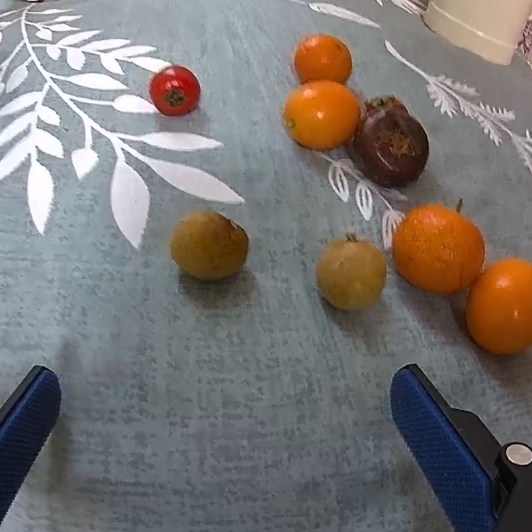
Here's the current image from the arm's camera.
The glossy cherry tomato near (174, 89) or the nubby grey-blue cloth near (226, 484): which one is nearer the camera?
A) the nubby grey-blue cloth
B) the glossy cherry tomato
A)
